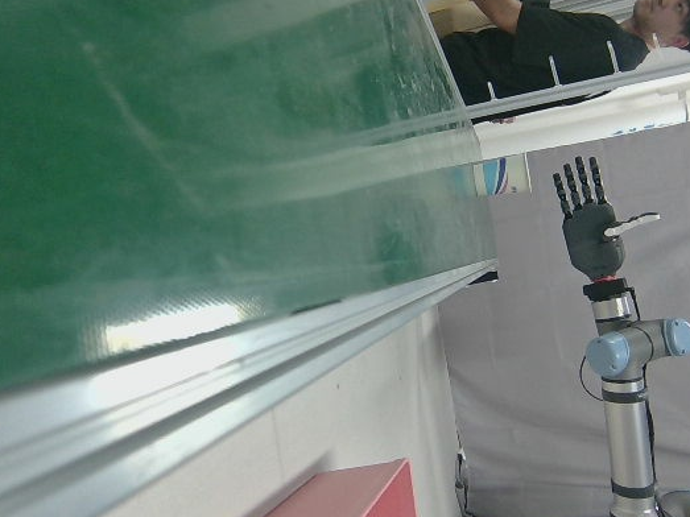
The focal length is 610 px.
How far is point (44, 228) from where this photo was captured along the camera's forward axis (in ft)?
0.273

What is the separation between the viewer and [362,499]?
539mm

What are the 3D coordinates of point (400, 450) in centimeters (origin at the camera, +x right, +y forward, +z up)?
(9.5, 104.1, -32.8)

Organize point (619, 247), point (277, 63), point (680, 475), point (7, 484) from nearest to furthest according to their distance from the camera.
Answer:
point (7, 484) < point (277, 63) < point (619, 247) < point (680, 475)

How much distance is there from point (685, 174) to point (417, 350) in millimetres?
828

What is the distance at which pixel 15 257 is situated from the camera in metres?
0.079

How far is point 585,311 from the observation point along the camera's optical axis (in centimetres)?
159.6

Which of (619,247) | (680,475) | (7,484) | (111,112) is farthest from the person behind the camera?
(680,475)

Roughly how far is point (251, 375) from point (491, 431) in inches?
65.40

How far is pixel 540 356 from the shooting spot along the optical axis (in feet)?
5.348

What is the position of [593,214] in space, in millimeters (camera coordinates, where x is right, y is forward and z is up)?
(523, 1278, 93)

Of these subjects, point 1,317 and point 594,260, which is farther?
point 594,260

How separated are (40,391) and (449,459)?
153.2 cm

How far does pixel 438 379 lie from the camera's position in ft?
5.017

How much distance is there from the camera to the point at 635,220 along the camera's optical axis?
4.022 feet

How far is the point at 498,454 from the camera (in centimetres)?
166.4

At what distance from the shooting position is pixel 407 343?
1229 millimetres

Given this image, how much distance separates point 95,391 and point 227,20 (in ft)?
0.310

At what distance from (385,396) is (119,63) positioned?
94.7 centimetres

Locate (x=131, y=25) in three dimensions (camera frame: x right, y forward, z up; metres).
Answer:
(-0.038, 0.108, 0.041)

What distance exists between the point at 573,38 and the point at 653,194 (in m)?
0.492

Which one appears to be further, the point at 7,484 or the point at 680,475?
the point at 680,475

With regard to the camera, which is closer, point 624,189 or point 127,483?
point 127,483
